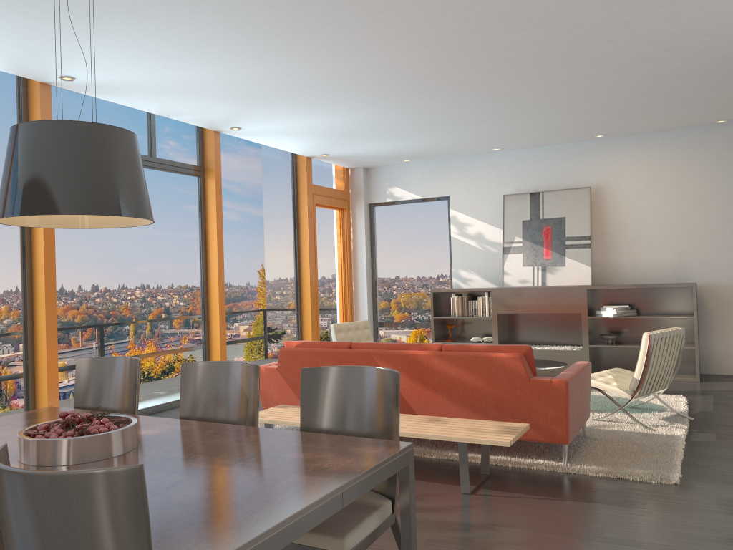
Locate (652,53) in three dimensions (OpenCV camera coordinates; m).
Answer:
(2.38, -1.80, 5.29)

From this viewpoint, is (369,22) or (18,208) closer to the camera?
(18,208)

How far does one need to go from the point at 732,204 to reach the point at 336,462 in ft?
24.7

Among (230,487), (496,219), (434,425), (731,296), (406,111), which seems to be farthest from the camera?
(496,219)

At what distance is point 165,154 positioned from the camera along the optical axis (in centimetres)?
704

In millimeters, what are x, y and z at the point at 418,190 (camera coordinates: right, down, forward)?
(811, -1228, 9922)

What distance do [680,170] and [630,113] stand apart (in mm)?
1455

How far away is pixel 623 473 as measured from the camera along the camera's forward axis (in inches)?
162

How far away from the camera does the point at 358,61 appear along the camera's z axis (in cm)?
525

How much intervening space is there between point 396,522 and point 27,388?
4.27m

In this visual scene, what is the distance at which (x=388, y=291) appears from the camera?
1025 centimetres

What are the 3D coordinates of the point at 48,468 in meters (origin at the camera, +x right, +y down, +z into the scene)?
(-1.13, 0.70, 2.25)

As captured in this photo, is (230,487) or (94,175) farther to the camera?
(94,175)

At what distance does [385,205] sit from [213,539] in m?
8.86

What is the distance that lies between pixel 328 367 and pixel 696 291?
6.65m

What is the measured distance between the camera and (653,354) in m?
5.26

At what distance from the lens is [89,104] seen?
618 cm

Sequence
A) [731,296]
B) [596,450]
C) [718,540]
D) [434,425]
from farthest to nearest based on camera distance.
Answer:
[731,296], [596,450], [434,425], [718,540]

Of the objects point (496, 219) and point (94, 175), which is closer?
point (94, 175)

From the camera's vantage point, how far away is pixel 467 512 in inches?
142

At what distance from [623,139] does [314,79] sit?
483cm

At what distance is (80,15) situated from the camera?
4.19 m

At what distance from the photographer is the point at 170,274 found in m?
7.03
